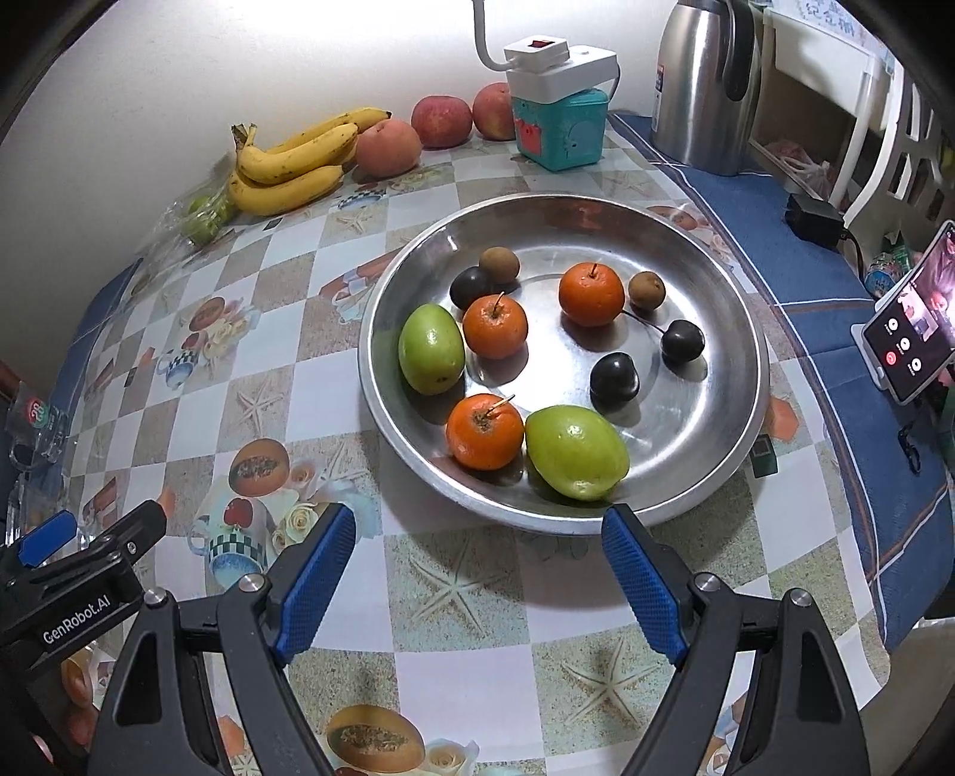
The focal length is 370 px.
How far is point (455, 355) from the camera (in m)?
0.19
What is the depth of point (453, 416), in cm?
17.2
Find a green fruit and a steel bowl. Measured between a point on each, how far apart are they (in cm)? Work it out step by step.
Green fruit: pixel (578, 453), depth ≈ 14.8 cm
Steel bowl: pixel (691, 424), depth ≈ 17.8 cm
Offset in the image plane ≈ 7.7 cm
Depth offset = 17.8 - 14.8 = 3.0 cm
Straight-line distance = sqrt(offset in the image plane^2 + depth offset^2) = sqrt(7.7^2 + 3.0^2) = 8.3 cm
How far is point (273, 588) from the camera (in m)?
0.07
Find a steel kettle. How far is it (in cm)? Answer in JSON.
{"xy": [701, 141], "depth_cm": 27.2}
